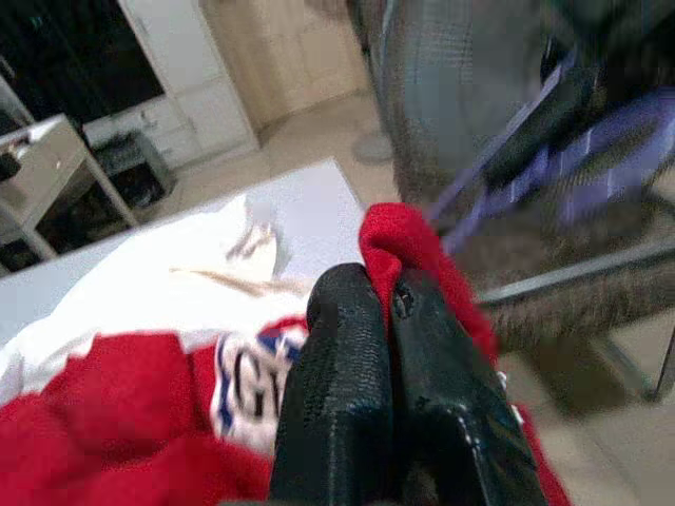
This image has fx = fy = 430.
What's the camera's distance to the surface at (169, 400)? 24.3 cm
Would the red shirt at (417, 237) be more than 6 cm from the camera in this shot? Yes
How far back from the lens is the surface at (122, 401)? 24.2 cm
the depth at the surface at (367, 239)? 8.6 cm
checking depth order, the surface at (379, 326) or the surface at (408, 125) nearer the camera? The surface at (379, 326)
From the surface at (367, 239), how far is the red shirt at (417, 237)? 1.0 cm
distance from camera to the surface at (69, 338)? 35.5 cm
